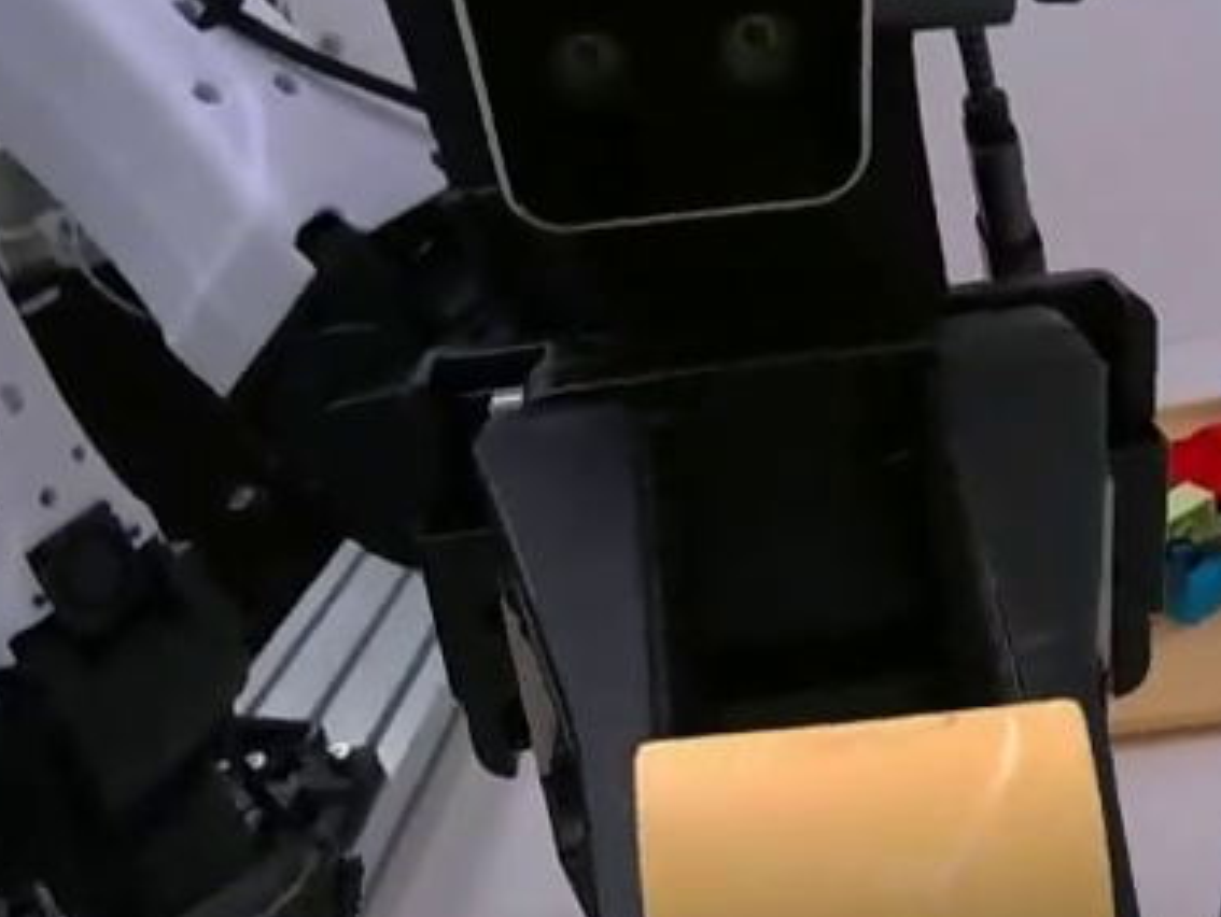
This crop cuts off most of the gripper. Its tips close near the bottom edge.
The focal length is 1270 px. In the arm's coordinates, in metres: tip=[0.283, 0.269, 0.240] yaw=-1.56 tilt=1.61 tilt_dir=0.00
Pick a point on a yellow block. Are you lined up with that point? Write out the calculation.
Yellow block: at (876, 889)
Where the gripper would land, going straight down: (791, 902)
Offset right in the picture ≈ 0.007 m
Offset up in the picture ≈ -0.004 m
Picture right, in the arm's axes = (cos(yaw), sin(yaw)) = (cos(-1.56), sin(-1.56)) = (0.011, -1.000)
Picture up, in the arm's axes = (-sin(yaw), cos(yaw)) = (1.000, 0.011)
Move = offset right × picture right + offset up × picture up = 0.007 × (0.011, -1.000) + (-0.004) × (1.000, 0.011) = (-0.004, -0.007) m
Goal = tip + move = (0.283, 0.269) + (-0.004, -0.007) = (0.279, 0.262) m
Length of the move = √((-0.004)² + (-0.007)²) = 0.008 m
Lined up (within 0.02 m)? 0.008 < 0.02, so yes
